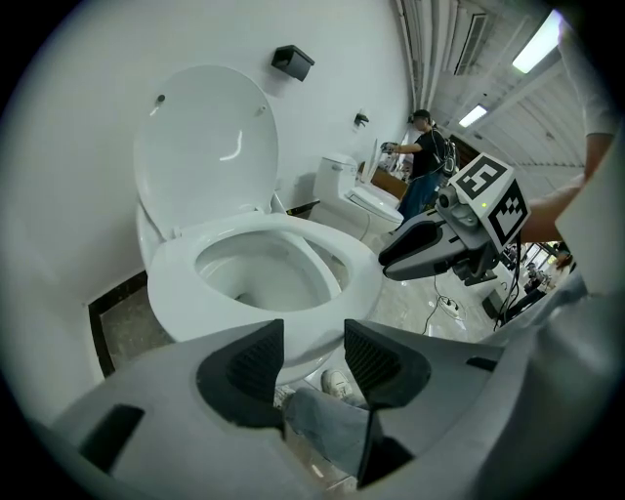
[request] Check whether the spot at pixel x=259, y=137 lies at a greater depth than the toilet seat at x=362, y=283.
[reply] yes
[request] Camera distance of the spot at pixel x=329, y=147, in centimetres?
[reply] It's 120.0 centimetres away.
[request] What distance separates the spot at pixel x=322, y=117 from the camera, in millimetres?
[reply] Close to 883 millimetres.
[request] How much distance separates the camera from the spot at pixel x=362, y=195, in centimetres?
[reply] It's 100.1 centimetres away.
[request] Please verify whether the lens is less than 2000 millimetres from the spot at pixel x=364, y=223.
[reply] yes
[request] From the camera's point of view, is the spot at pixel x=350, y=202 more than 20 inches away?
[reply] yes
